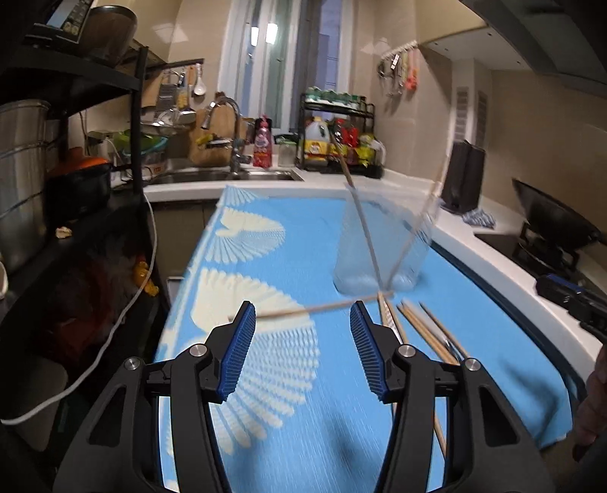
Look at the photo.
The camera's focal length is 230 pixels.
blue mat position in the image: (304, 235)
